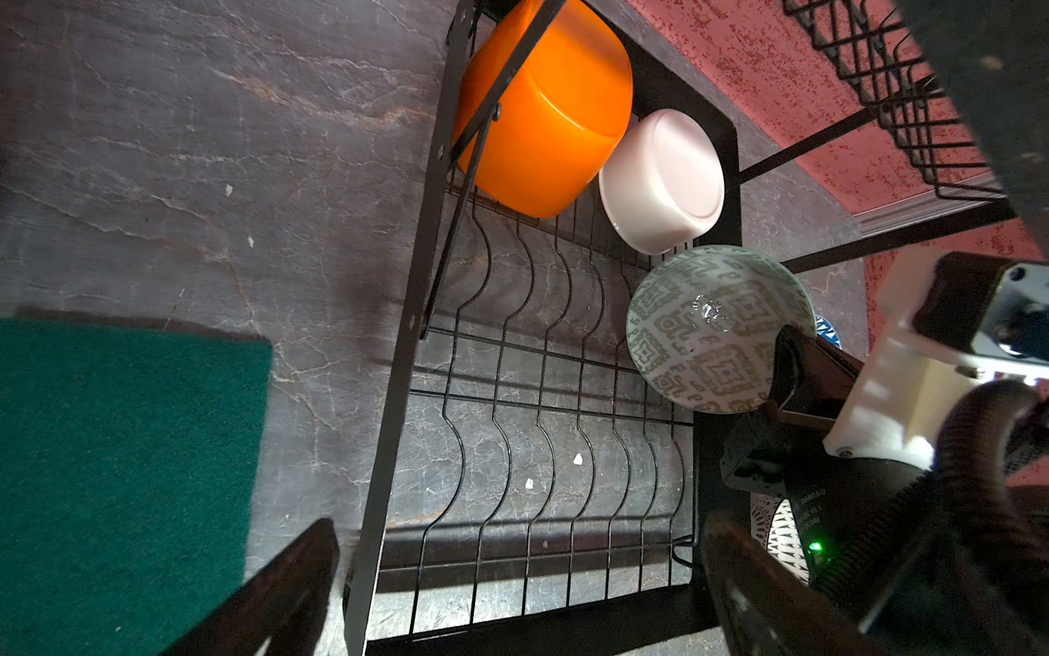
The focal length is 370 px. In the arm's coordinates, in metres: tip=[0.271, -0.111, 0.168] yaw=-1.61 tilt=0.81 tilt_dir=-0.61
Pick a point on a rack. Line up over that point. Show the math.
Rack: at (551, 558)
Going straight down, the gripper lands at: (389, 459)
Offset right in the image ≈ 0.122 m
Offset up in the image ≈ -0.075 m
Image right, in the arm's axes = (cos(yaw), sin(yaw)) = (cos(-1.61), sin(-1.61)) = (-0.039, -0.999)
Image up, in the arm's axes = (-sin(yaw), cos(yaw)) = (0.999, -0.039)
Move = offset right × image right + offset up × image up = 0.122 × (-0.039, -0.999) + (-0.075) × (0.999, -0.039) = (-0.080, -0.119) m
Target = tip + move = (0.271, -0.111) + (-0.080, -0.119) = (0.191, -0.230) m
Distance to move = √((-0.080)² + (-0.119)²) = 0.143 m
Lined up before the move (within 0.02 m)? 0.143 ≥ 0.02, so no
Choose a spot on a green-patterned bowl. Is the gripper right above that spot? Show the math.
Green-patterned bowl: at (712, 306)
Going straight down, the gripper lands at: (389, 459)
Offset right in the image ≈ 0.223 m
Offset up in the image ≈ 0.101 m
Image right, in the arm's axes = (cos(yaw), sin(yaw)) = (cos(-1.61), sin(-1.61)) = (-0.039, -0.999)
Image up, in the arm's axes = (-sin(yaw), cos(yaw)) = (0.999, -0.039)
Move = offset right × image right + offset up × image up = 0.223 × (-0.039, -0.999) + 0.101 × (0.999, -0.039) = (0.092, -0.227) m
Target = tip + move = (0.271, -0.111) + (0.092, -0.227) = (0.363, -0.338) m
Distance to move = √(0.092² + (-0.227)²) = 0.245 m
Lined up (within 0.02 m)? 0.245 ≥ 0.02, so no
